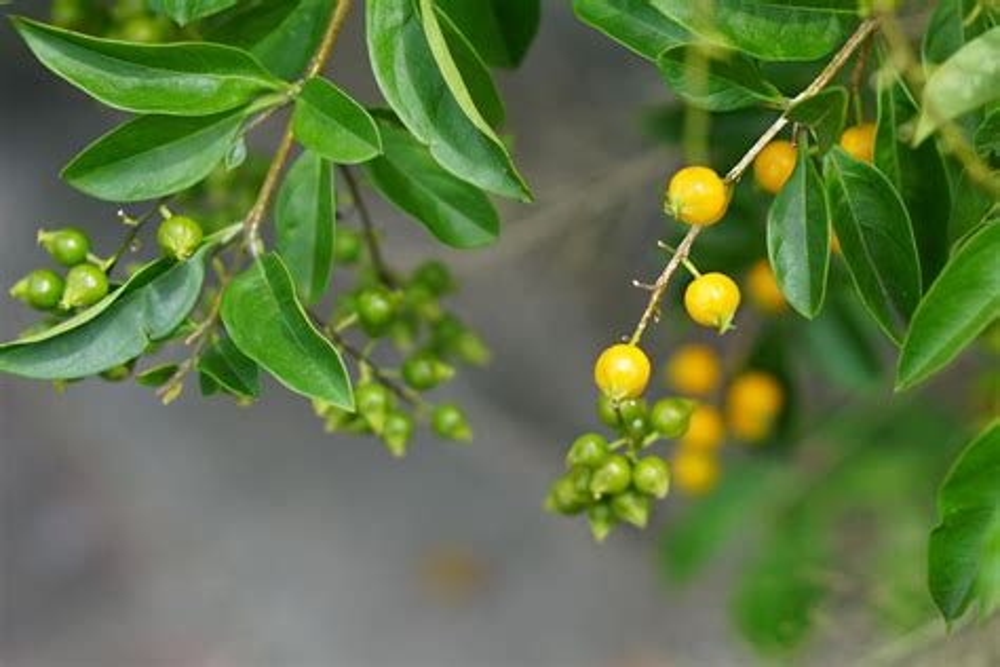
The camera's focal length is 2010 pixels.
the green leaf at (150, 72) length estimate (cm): 4.4
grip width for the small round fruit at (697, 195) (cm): 1.1
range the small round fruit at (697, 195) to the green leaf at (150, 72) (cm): 9.9
